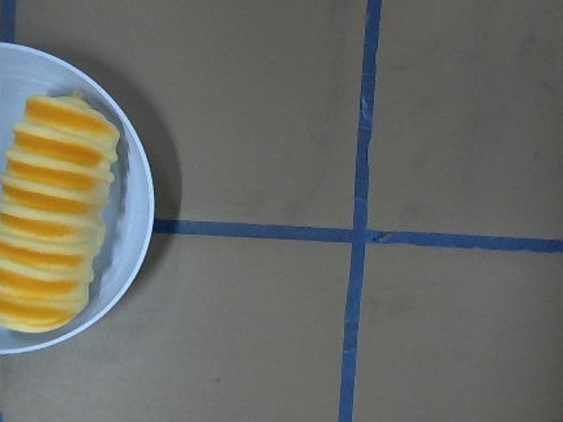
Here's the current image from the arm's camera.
### Could you estimate how far the spot at (123,41) is from the camera? No need to be exact.
16 in.

### depth from camera for the spot at (409,248)
No need to be exact.
17 in.

### Distance of the spot at (334,420) from the lens? No need to be exact.
17 in.

### Please tell me the depth of the spot at (433,369) as seen from the camera. No need to be exact.
17 in.

### Could you tell me how far apart the spot at (87,361) and the spot at (334,420) really are? No need to be exact.
7 in.

### The spot at (87,361) is how far from the camera? No need to be exact.
17 in.

